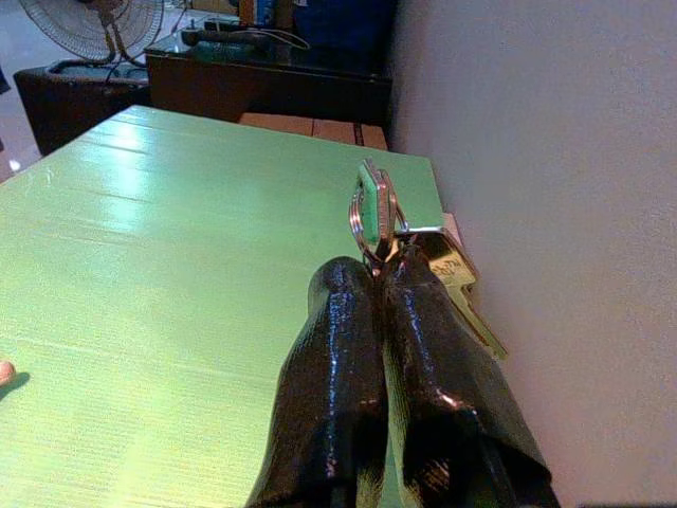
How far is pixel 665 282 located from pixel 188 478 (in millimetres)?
262

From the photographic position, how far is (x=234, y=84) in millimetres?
878

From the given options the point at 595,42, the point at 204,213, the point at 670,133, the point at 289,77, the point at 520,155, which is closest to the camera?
the point at 670,133

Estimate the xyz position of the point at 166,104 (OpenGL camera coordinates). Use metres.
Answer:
(-0.369, 0.313, -0.906)

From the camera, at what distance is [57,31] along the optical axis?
1.227 metres

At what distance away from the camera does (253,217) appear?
435 millimetres

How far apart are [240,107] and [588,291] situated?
81.1 cm

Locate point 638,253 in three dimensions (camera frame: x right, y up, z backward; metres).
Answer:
(0.154, -0.001, -0.219)

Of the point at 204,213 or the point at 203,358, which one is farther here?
the point at 204,213

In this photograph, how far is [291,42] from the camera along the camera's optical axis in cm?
98.4

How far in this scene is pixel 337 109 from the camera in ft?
2.962

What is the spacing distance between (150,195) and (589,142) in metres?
0.397

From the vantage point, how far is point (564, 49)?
0.306 meters

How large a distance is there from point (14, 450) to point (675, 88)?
388mm

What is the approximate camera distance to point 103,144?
517 mm

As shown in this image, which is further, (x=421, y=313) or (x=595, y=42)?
(x=595, y=42)

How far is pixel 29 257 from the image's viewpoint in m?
0.343

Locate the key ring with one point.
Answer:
[373,209]
